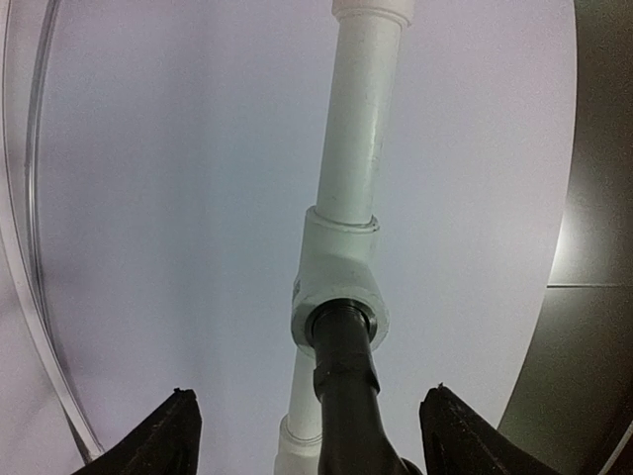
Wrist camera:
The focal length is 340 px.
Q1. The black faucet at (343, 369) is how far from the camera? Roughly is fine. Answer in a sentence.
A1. It's roughly 0.10 metres from the lens.

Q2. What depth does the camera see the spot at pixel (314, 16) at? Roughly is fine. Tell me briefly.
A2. Depth: 0.41 metres.

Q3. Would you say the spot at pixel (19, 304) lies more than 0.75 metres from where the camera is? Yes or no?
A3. No.

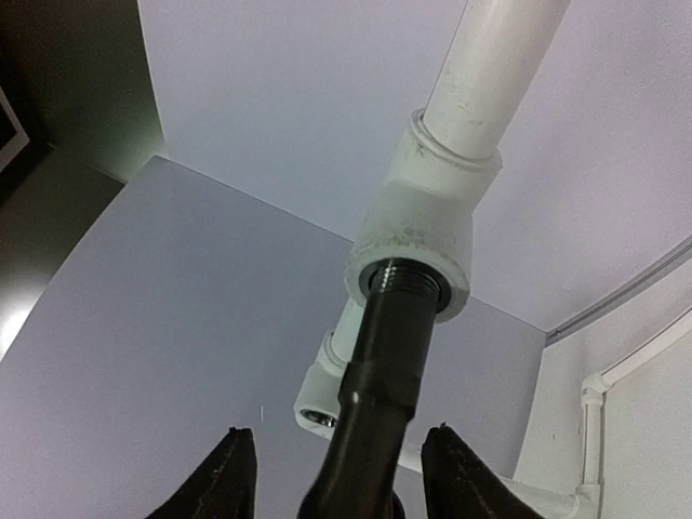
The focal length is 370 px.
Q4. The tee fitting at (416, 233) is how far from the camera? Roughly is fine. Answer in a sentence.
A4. It's roughly 0.10 metres from the lens.

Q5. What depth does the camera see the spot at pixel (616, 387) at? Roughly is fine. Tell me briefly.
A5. Depth: 0.40 metres.

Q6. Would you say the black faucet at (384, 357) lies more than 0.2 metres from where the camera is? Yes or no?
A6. No.

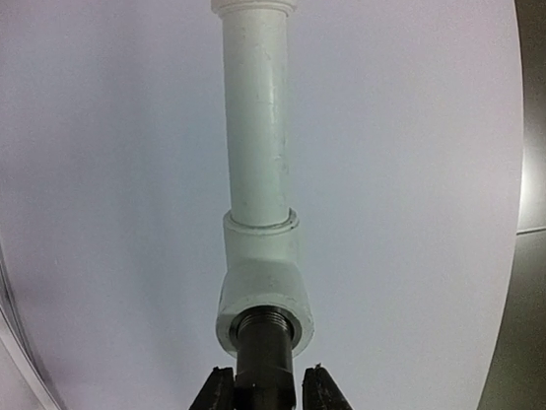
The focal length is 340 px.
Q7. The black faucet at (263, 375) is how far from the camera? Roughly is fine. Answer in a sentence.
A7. It's roughly 0.09 metres from the lens.

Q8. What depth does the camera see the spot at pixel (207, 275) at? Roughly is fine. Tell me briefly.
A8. Depth: 0.48 metres.

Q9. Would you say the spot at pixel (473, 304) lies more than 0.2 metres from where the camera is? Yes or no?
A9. Yes.

